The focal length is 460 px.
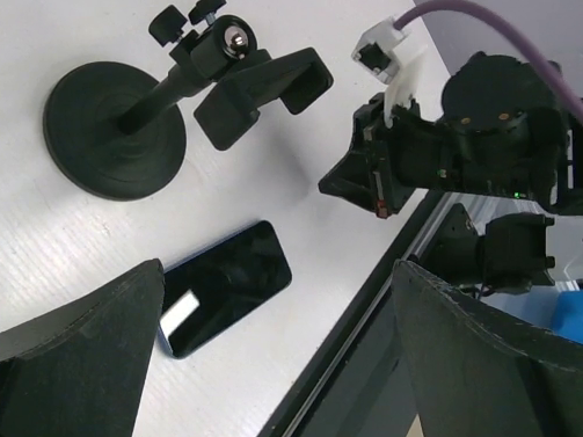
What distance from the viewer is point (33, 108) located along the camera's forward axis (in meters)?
0.330

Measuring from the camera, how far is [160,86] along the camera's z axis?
26.8 cm

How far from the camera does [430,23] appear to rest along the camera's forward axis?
29.73 inches

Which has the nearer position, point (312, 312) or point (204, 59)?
point (204, 59)

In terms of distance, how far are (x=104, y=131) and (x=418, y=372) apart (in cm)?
29.9

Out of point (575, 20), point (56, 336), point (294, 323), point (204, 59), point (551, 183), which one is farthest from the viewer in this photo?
point (575, 20)

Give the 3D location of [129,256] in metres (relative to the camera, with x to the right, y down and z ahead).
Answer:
(-0.129, 0.030, 0.359)

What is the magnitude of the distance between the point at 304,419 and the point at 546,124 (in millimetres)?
336

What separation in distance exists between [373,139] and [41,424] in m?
0.351

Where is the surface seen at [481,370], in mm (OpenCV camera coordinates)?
(35, 28, 86)

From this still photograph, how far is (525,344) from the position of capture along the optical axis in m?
0.081

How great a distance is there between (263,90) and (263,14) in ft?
1.103

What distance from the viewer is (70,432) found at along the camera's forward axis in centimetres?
8.7

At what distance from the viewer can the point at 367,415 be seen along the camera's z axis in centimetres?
50.2

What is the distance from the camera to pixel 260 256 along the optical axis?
43.8cm

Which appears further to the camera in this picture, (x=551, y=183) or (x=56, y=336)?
(x=551, y=183)

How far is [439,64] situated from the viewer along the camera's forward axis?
28.78 inches

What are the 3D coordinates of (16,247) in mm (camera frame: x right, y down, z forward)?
(-189, 20, 309)

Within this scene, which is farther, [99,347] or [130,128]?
[130,128]

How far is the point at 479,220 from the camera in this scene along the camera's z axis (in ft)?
2.390

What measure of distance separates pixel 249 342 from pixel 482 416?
0.353m

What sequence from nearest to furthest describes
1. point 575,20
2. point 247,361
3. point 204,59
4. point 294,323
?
1. point 204,59
2. point 247,361
3. point 294,323
4. point 575,20

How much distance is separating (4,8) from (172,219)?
0.645ft
